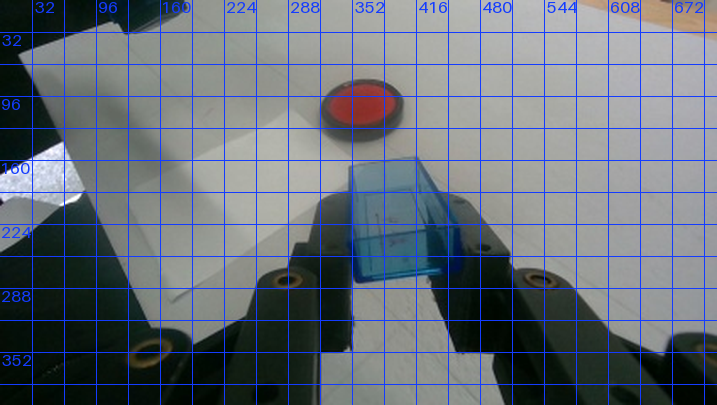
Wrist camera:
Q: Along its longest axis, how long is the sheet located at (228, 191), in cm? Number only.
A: 15.0
